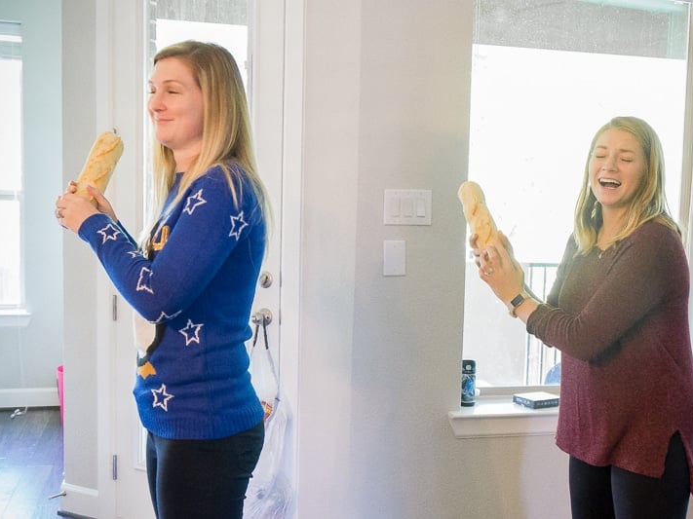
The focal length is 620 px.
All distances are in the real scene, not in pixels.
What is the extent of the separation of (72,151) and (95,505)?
1.39 metres

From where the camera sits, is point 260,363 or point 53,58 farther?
point 53,58

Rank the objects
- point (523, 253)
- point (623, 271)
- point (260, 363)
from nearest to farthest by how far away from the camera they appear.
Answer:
1. point (623, 271)
2. point (260, 363)
3. point (523, 253)

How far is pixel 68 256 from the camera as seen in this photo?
2.43m

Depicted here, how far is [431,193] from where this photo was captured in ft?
6.33

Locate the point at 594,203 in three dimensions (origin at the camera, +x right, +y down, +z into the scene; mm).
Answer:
(571, -128, 1423)

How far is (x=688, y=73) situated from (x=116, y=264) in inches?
86.3

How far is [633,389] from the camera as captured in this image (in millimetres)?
1254

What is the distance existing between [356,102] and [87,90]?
3.81 ft

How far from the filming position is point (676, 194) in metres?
2.29

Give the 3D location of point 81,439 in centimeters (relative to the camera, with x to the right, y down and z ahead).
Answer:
(-104, 71, 245)

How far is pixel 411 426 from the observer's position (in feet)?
6.39

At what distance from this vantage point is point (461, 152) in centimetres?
194

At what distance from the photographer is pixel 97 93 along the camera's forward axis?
225cm

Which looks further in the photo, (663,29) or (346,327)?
(663,29)

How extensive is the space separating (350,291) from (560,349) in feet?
2.46

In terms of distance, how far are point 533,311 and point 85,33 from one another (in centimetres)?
201

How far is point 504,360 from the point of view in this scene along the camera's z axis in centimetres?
221

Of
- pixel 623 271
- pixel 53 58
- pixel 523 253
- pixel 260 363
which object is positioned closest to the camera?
pixel 623 271

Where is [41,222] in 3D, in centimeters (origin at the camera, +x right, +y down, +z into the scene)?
(-189, -23, 387)

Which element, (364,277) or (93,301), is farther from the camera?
(93,301)

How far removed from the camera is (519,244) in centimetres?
220

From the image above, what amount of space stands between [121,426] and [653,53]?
7.86ft
